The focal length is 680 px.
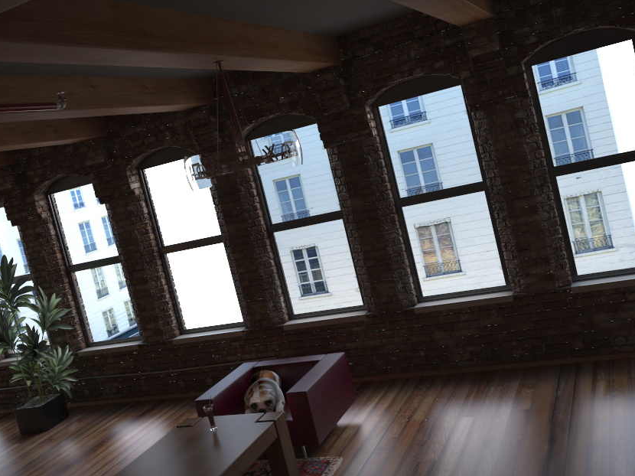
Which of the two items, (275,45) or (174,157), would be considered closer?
(275,45)

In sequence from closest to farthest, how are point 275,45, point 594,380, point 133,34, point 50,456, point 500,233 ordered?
point 133,34 < point 275,45 < point 594,380 < point 500,233 < point 50,456

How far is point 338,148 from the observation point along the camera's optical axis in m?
6.60

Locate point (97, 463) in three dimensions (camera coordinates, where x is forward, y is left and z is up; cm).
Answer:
(660, 210, -214)

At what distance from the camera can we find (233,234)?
728 cm

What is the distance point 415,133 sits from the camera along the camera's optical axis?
647 cm

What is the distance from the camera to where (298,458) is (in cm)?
556

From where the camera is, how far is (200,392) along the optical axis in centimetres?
788

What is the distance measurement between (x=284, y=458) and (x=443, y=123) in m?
3.31

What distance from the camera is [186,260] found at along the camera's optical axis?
781 centimetres

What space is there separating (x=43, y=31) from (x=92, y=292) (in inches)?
232

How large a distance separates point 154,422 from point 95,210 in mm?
2629

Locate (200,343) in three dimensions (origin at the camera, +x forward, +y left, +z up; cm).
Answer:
(775, 133, -118)

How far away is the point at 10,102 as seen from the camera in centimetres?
462

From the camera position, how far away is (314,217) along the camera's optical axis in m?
7.04

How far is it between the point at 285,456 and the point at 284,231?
2.72m

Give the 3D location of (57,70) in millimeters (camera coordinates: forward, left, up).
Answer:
(4868, 1885, 1213)

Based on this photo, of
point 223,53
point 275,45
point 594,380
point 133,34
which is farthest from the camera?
point 594,380

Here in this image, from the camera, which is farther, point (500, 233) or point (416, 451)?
point (500, 233)

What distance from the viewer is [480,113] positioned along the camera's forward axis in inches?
237

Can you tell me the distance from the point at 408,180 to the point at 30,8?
4.25 meters

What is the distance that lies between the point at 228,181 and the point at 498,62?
9.21 feet
